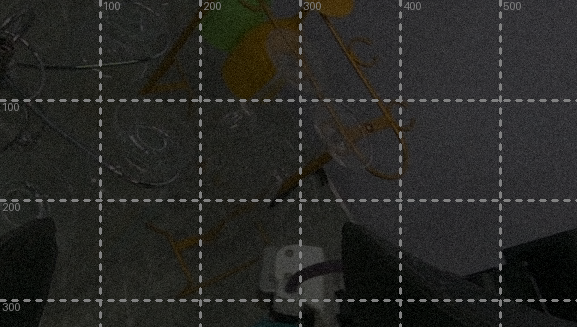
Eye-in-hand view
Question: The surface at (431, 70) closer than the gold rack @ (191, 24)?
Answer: no

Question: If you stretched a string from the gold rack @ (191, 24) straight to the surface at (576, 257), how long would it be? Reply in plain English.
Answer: It comes to 463 millimetres.

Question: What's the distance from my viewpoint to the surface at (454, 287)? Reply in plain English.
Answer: About 99 millimetres.

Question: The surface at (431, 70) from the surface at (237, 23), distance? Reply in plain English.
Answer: Best guess: 376 millimetres.

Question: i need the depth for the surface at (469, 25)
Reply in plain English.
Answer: 789 millimetres or so.

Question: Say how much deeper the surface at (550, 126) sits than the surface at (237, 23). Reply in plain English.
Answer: Approximately 154 millimetres.

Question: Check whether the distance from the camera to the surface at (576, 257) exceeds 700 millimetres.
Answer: no

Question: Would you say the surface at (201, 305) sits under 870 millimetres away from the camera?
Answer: yes

